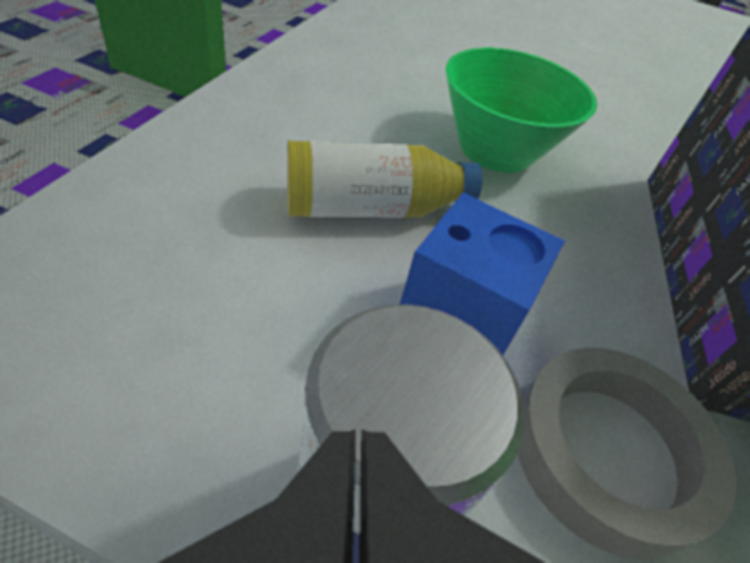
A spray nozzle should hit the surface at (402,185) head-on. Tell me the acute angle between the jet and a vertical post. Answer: 58 degrees
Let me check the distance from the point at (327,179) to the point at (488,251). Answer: 126 mm
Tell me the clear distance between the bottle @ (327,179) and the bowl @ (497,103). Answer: 34 mm
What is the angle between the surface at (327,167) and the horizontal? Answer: 35 degrees
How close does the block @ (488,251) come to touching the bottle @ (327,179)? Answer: 43 mm
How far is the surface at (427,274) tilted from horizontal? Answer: 90 degrees
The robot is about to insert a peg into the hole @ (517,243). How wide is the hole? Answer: 31 mm
